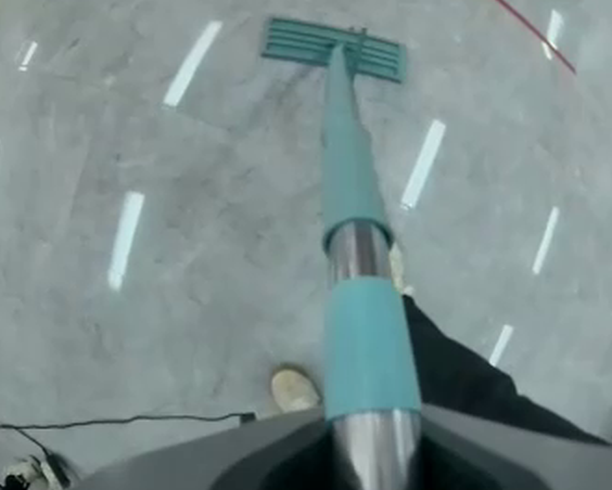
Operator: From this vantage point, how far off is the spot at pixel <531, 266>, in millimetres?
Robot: 694 mm
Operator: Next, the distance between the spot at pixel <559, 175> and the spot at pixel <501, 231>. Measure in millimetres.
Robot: 326 mm
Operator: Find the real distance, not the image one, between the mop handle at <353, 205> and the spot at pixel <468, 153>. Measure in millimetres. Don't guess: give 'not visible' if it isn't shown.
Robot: 701 mm
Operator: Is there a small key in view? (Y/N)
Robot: N
